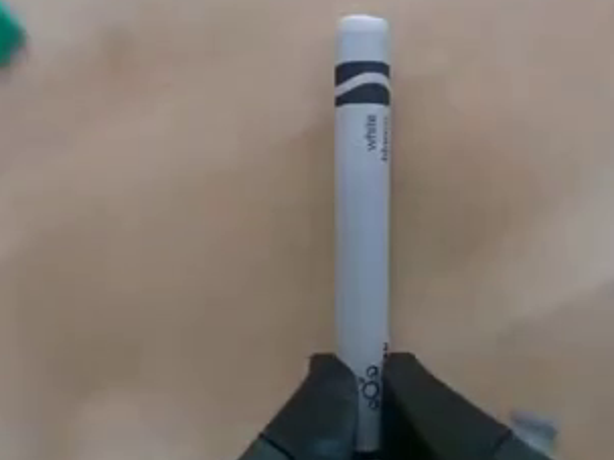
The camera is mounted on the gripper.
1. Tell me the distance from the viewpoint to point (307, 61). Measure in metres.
approximately 0.108 m
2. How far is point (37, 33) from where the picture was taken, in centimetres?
approximately 10.9 cm
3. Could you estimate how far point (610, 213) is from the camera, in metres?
approximately 0.108 m
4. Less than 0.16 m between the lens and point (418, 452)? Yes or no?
yes
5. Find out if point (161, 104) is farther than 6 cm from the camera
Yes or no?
yes
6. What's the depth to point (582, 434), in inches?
approximately 4.2 in
